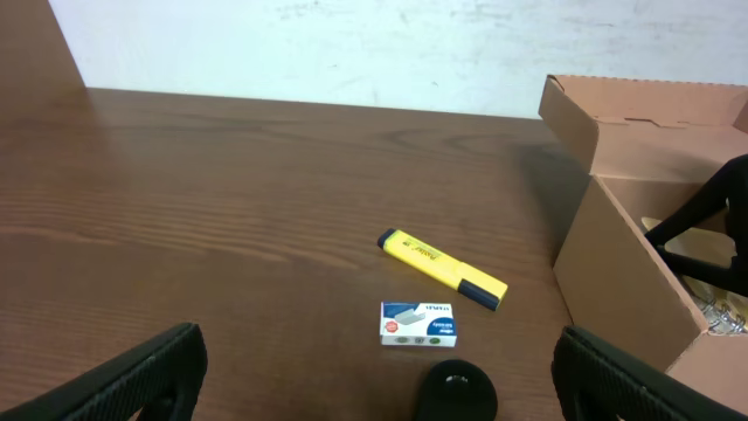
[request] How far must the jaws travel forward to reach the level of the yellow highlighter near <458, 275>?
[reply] Approx. 184 mm.
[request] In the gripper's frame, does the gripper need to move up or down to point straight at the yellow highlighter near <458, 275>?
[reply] It's down.
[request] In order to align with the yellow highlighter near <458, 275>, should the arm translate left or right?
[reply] Right, that's it.
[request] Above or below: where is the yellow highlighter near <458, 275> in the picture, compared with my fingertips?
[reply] The yellow highlighter near <458, 275> appears above the fingertips in the picture.
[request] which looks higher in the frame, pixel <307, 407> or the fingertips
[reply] The fingertips are higher in the frame.
